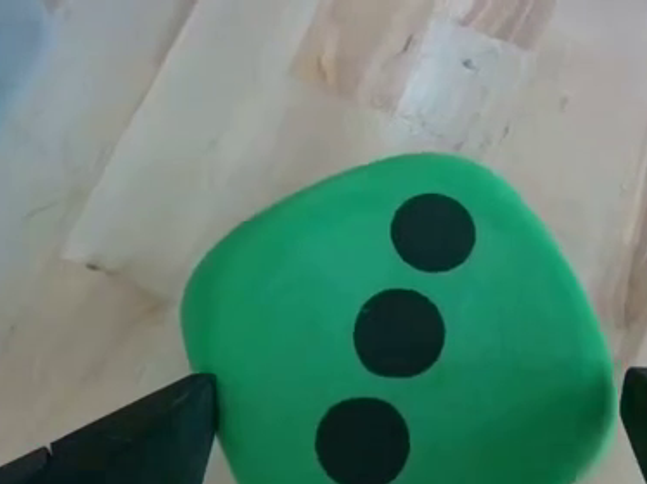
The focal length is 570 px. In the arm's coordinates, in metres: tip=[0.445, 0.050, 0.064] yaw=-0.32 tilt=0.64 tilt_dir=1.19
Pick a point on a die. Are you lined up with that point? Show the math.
Die: pixel (400, 362)
Going straight down, the gripper lands at: (433, 403)
Offset right in the picture ≈ -0.007 m
Offset up in the picture ≈ 0.007 m
Picture right, in the arm's axes = (cos(yaw), sin(yaw)) = (cos(-0.32), sin(-0.32)) = (0.949, -0.315)
Picture up, in the arm's axes = (-sin(yaw), cos(yaw)) = (0.315, 0.949)
Move = offset right × picture right + offset up × picture up = -0.007 × (0.949, -0.315) + 0.007 × (0.315, 0.949) = (-0.004, 0.009) m
Goal = tip + move = (0.445, 0.050) + (-0.004, 0.009) = (0.441, 0.059) m
Distance to move = √((-0.004)² + 0.009²) = 0.010 m
Lined up (within 0.02 m)? 0.010 < 0.02, so yes
